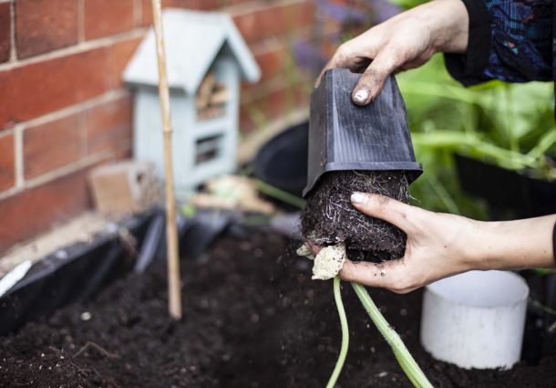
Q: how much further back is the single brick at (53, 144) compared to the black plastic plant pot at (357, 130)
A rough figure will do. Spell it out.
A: One foot
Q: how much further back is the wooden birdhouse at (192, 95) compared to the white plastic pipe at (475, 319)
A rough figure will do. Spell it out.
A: One foot
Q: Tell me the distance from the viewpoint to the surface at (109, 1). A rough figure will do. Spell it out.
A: Four feet
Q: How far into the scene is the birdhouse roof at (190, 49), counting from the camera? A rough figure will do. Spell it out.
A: Four feet
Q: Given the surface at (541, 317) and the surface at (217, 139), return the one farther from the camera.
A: The surface at (217, 139)
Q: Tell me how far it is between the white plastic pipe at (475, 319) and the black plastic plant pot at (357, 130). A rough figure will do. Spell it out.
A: One foot
